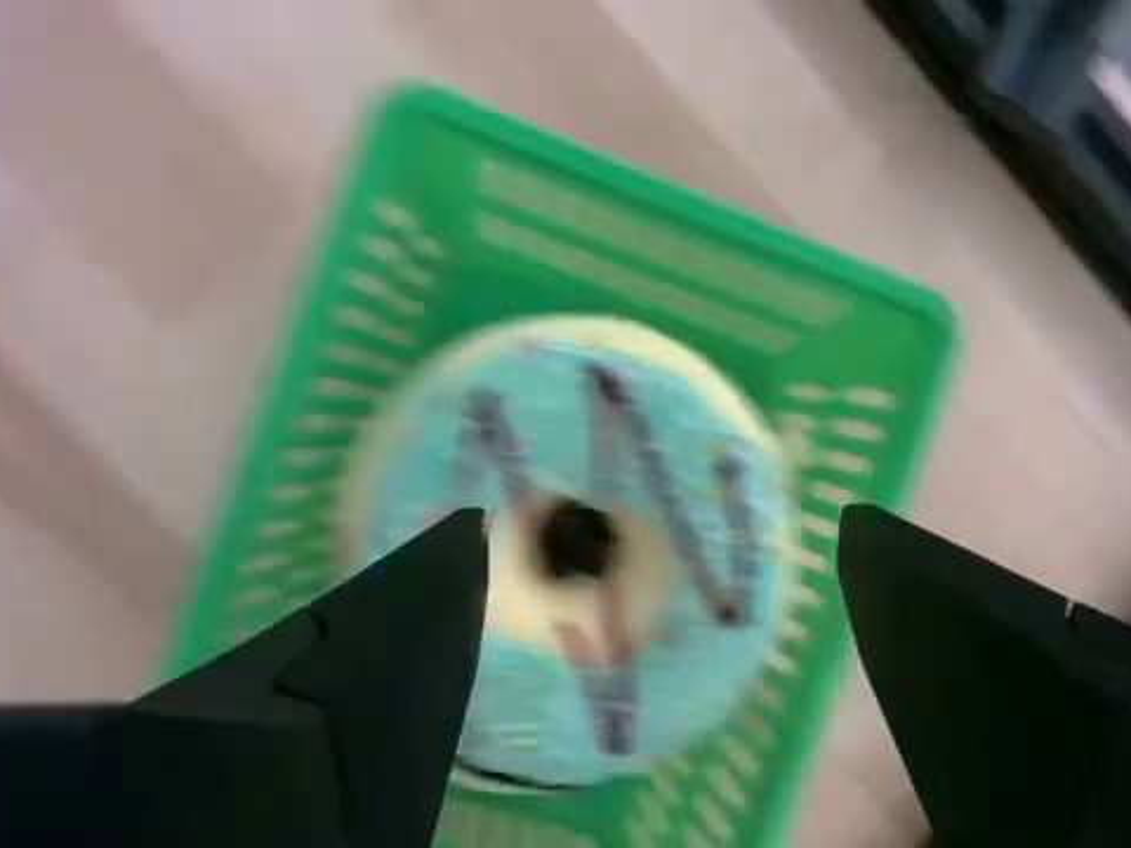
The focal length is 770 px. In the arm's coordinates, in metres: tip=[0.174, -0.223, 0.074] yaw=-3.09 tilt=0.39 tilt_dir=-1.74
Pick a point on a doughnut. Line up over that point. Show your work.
Doughnut: at (569, 425)
Spot straight below the gripper: (657, 529)
Gap right in the image ~ -0.015 m
Gap up in the image ~ 0.018 m
Image right, in the arm's axes = (cos(yaw), sin(yaw)) = (cos(-3.09), sin(-3.09)) = (-0.999, -0.052)
Image up, in the arm's axes = (-sin(yaw), cos(yaw)) = (0.052, -0.999)
Move = gap right * image right + gap up * image up = -0.015 * (-0.999, -0.052) + 0.018 * (0.052, -0.999) = (0.016, -0.017) m
New position = tip + move = (0.174, -0.223) + (0.016, -0.017) = (0.190, -0.240) m
Length of the move = sqrt(0.016**2 + (-0.017)**2) = 0.023 m
Lined up before moving (within 0.02 m)? 0.023 >= 0.02, so no
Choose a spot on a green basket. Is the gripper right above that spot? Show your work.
Green basket: at (495, 224)
Spot straight below the gripper: (657, 529)
Gap right in the image ~ -0.028 m
Gap up in the image ~ 0.054 m
Image right, in the arm's axes = (cos(yaw), sin(yaw)) = (cos(-3.09), sin(-3.09)) = (-0.999, -0.052)
Image up, in the arm's axes = (-sin(yaw), cos(yaw)) = (0.052, -0.999)
Move = gap right * image right + gap up * image up = -0.028 * (-0.999, -0.052) + 0.054 * (0.052, -0.999) = (0.031, -0.052) m
New position = tip + move = (0.174, -0.223) + (0.031, -0.052) = (0.205, -0.275) m
Length of the move = sqrt(0.031**2 + (-0.052)**2) = 0.061 m
Lined up (within 0.02 m)? 0.061 >= 0.02, so no
